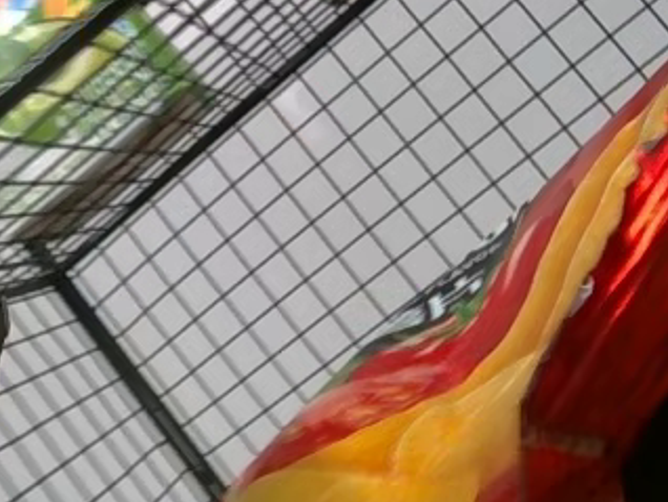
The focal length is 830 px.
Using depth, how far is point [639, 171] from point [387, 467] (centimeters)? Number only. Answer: 3.5
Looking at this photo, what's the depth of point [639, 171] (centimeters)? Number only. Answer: 7.9
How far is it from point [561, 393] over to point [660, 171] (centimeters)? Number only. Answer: 2.2
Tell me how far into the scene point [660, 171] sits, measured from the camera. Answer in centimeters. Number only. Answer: 7.8
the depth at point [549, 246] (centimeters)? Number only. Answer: 8.1
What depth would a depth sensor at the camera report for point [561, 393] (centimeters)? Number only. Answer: 7.9
